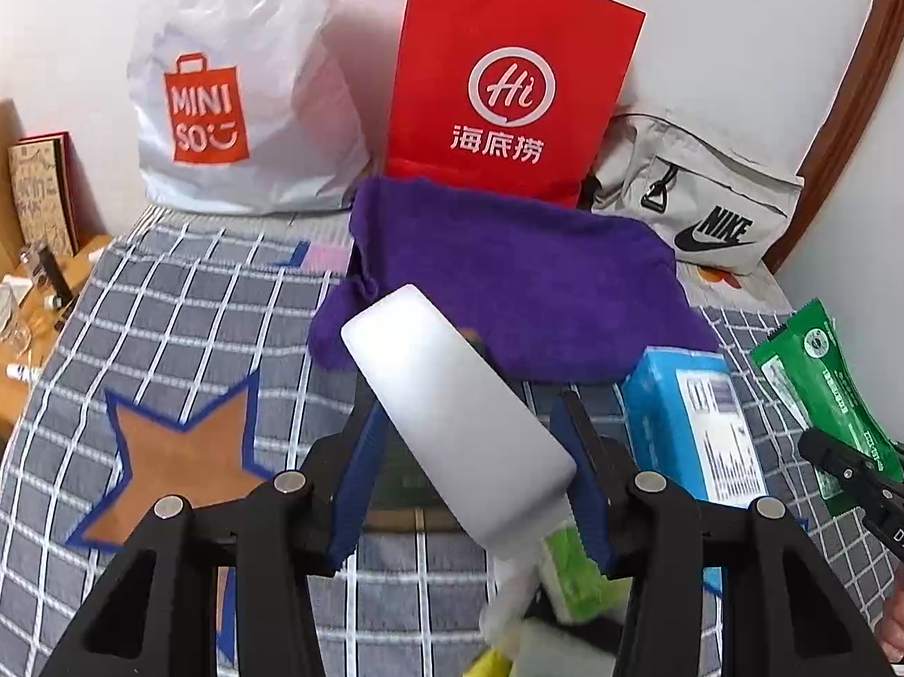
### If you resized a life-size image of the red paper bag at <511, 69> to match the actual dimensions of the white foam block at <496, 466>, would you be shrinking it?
yes

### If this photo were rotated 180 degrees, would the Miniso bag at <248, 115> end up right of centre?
yes

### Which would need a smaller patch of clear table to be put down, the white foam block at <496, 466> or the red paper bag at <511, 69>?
the white foam block

